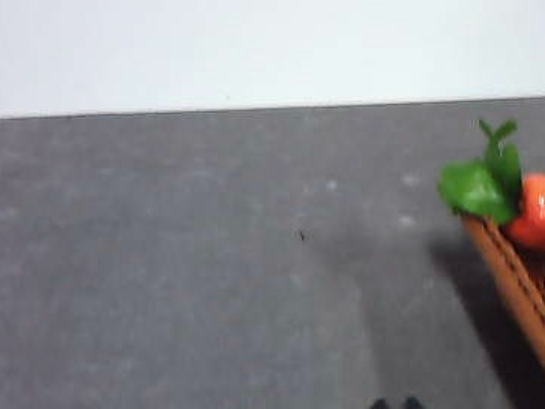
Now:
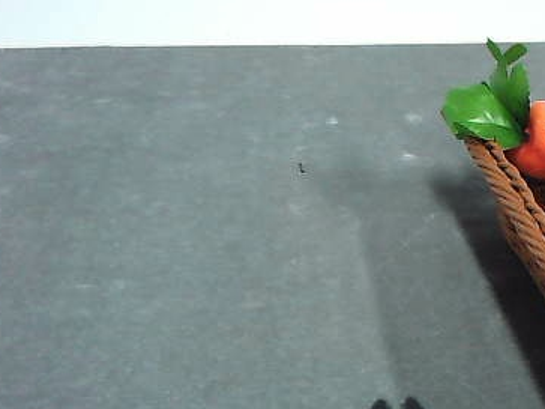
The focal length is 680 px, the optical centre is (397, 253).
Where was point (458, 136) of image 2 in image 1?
[454, 211]
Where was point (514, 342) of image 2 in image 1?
out of view
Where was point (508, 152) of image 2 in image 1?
[502, 227]
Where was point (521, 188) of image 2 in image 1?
[516, 266]
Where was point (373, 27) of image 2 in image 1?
[369, 88]
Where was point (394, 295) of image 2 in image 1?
[395, 368]
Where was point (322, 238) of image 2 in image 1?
[323, 309]
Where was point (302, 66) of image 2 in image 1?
[301, 129]
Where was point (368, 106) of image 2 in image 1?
[366, 168]
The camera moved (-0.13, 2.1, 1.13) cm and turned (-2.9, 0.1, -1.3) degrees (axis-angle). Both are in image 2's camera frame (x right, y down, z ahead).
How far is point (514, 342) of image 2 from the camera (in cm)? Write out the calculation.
Same point in image 1: out of view, so can't triangulate
Depth ≈ 32.9 cm
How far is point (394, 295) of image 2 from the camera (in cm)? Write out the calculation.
Same point in image 1: (395, 368)
Lens distortion: small
With the camera's turn undone = (395, 368) rotated by (2.9, -0.1, 1.3) degrees = (392, 333)
Parallax in y = 333 - 295 = 38 px
Pixels from centre = 333 - 253 = 80 px
Depth = (focal length × move down - pixels from centre × move ahead) / parallax = (680 × 2.1 - 80 × 1.13) / 38 = (1428 - 90.4) / 38 = 1337.6 / 38 = 35.2 cm
